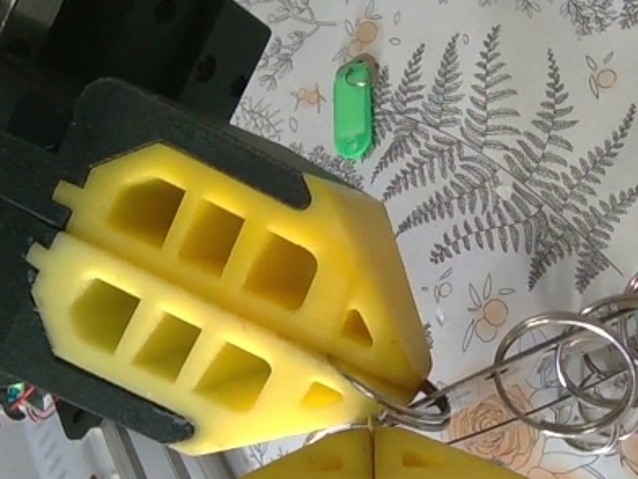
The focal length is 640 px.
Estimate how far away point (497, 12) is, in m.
0.277
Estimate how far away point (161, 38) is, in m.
0.135
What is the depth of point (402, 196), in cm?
28.8
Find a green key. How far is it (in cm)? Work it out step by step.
Pixel: (353, 80)
Opposite edges: (351, 159), (356, 59)
Apparent size = sqrt((356 - 351)^2 + (159 - 59)^2) = 100 px
Actual size ≈ 5.0 cm
Depth = focal length * actual size / apparent size = 640 * 5.0 / 100 = 32.0 cm
